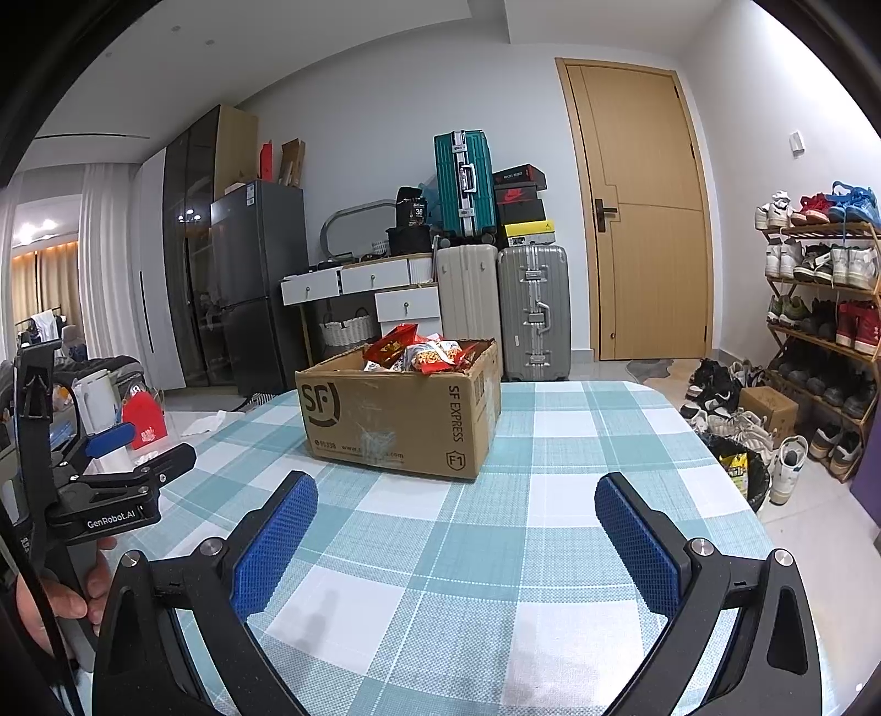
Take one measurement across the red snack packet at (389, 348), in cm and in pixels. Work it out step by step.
Actual size ≈ 6.2 cm
Endpoints: (372, 361), (416, 331)
Size in the image = √((416 - 372)² + (361 - 331)²) = 53 px
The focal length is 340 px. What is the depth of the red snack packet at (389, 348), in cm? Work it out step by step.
Distance from the camera = focal length × actual size / size in the image = 340 × 6.2 / 53 = 39.8 cm
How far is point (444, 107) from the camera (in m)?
2.013
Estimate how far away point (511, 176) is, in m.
1.814
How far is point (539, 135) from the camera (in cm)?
202.2
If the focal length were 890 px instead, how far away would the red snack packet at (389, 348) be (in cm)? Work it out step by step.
Distance from the camera = focal length × actual size / size in the image = 890 × 6.2 / 53 = 104.1 cm
